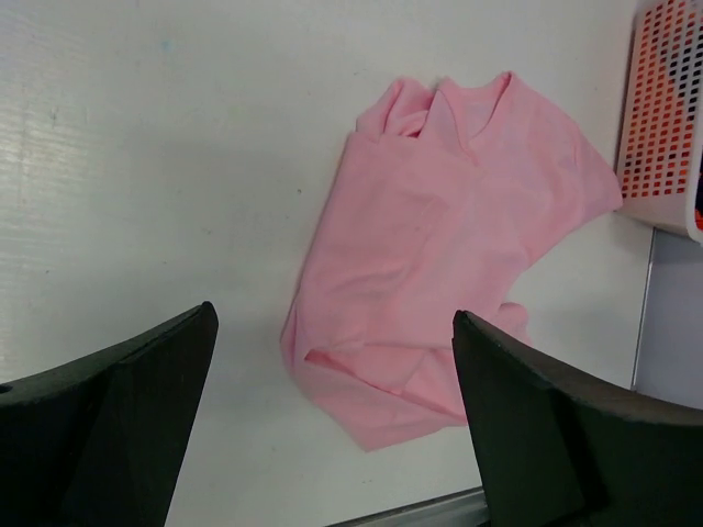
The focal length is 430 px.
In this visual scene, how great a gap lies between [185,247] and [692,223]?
54.4 cm

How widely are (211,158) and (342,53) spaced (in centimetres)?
13.7

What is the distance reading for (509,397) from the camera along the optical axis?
0.319ft

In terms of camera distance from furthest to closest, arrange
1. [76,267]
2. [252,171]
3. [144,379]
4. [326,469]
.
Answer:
[326,469] > [252,171] > [76,267] > [144,379]

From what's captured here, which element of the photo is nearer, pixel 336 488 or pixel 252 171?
pixel 252 171

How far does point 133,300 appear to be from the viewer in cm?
27.4

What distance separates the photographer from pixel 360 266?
339 millimetres

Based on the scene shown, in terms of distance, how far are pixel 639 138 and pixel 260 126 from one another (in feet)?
1.631

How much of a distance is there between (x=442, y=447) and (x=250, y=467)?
20.7 centimetres

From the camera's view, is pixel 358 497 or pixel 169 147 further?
pixel 358 497

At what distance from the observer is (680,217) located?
0.494 metres

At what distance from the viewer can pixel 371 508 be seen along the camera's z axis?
0.397m

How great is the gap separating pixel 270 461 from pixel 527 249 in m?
0.346

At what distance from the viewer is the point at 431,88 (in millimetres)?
390

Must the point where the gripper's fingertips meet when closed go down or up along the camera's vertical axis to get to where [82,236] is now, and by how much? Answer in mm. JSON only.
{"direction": "up", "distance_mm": 36}

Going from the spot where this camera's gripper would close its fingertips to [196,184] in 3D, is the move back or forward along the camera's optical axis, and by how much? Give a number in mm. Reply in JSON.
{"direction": "forward", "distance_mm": 138}

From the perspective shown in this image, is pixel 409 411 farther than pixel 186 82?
Yes

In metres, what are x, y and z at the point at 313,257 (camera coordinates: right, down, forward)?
(-0.028, -0.007, 0.330)

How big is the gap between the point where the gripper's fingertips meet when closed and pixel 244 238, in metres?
0.179

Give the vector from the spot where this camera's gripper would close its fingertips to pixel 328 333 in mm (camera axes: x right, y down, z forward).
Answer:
(-10, 32, 172)

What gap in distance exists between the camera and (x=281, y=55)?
31.1 cm

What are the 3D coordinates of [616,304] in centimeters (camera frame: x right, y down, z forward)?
(38.1, 5.5, 60.8)

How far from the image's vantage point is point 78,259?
256 mm

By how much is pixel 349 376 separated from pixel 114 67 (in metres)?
0.268

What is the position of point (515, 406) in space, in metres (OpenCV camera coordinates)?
(0.036, 0.031, 0.093)

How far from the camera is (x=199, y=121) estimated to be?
0.285 meters

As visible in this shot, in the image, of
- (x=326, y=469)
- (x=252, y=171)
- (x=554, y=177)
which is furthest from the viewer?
(x=554, y=177)
